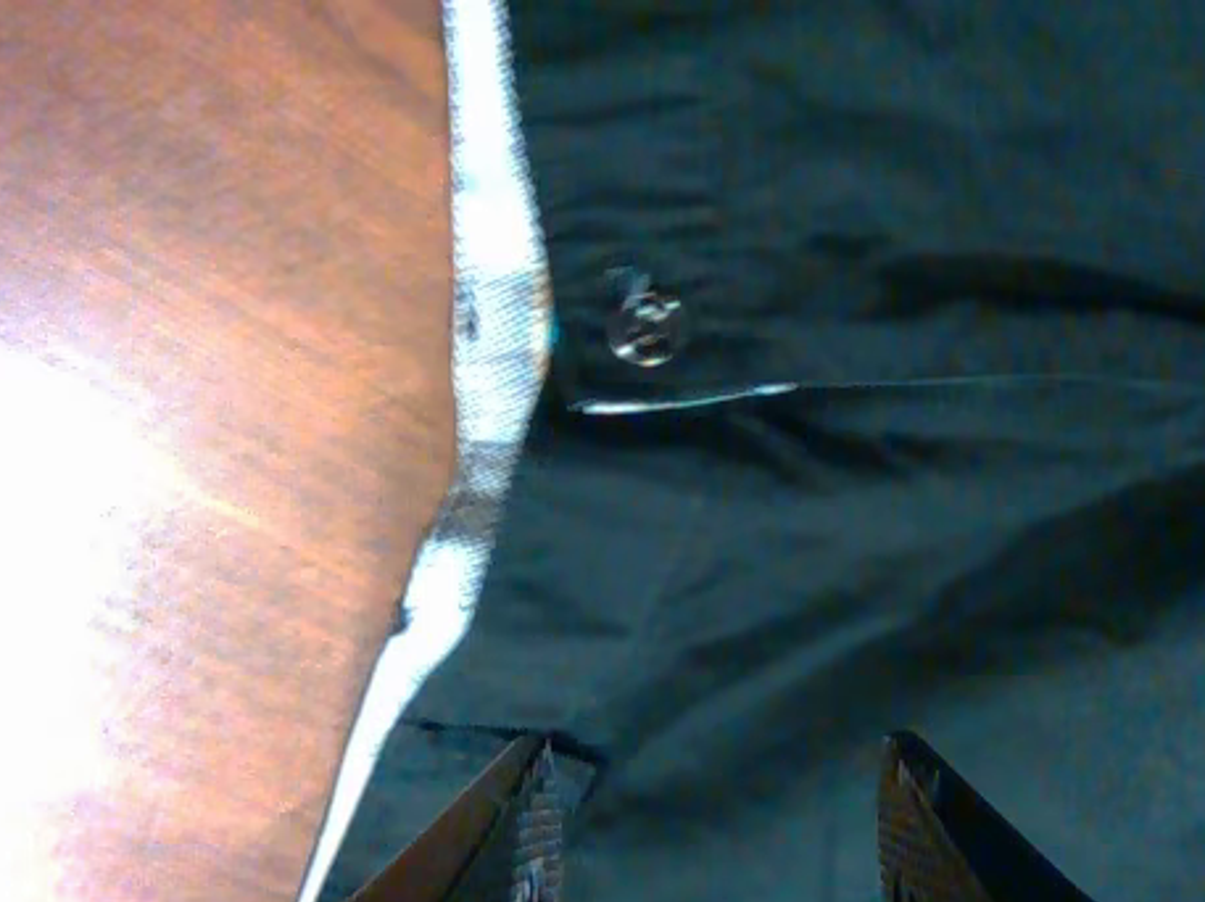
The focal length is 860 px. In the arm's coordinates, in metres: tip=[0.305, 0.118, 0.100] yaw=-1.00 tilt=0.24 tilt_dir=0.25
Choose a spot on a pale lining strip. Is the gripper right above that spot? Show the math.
Pale lining strip: at (483, 370)
Spot straight below the gripper: (686, 514)
Error right in the picture ≈ -0.045 m
Error up in the picture ≈ 0.034 m
Picture right, in the arm's axes = (cos(yaw), sin(yaw)) = (cos(-1.00), sin(-1.00)) = (0.540, -0.841)
Picture up, in the arm's axes = (-sin(yaw), cos(yaw)) = (0.841, 0.540)
Move = error right · picture right + error up · picture up = -0.045 · (0.540, -0.841) + 0.034 · (0.841, 0.540) = (0.004, 0.056) m
Goal = tip + move = (0.305, 0.118) + (0.004, 0.056) = (0.309, 0.174) m
Distance to move = √(0.004² + 0.056²) = 0.056 m
Lined up (within 0.02 m)? 0.056 ≥ 0.02, so no
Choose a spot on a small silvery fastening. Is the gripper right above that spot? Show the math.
Small silvery fastening: at (639, 323)
Spot straight below the gripper: (686, 514)
Error right in the picture ≈ -0.010 m
Error up in the picture ≈ 0.045 m
Picture right, in the arm's axes = (cos(yaw), sin(yaw)) = (cos(-1.00), sin(-1.00)) = (0.540, -0.841)
Picture up, in the arm's axes = (-sin(yaw), cos(yaw)) = (0.841, 0.540)
Move = error right · picture right + error up · picture up = -0.010 · (0.540, -0.841) + 0.045 · (0.841, 0.540) = (0.032, 0.033) m
Goal = tip + move = (0.305, 0.118) + (0.032, 0.033) = (0.337, 0.151) m
Distance to move = √(0.032² + 0.033²) = 0.046 m
Lined up (within 0.02 m)? 0.046 ≥ 0.02, so no
